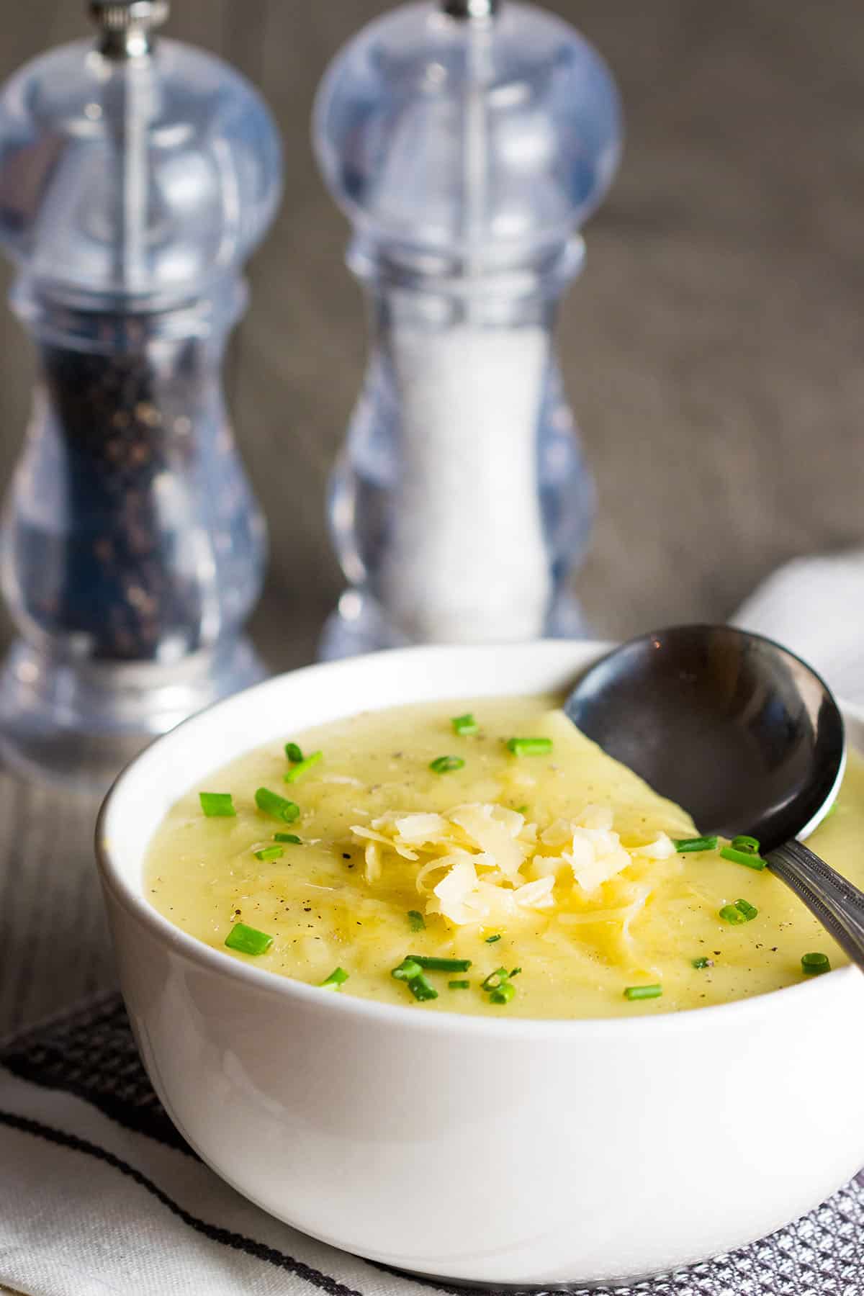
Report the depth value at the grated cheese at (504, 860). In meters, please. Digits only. 0.459
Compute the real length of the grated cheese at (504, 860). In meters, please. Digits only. 0.051
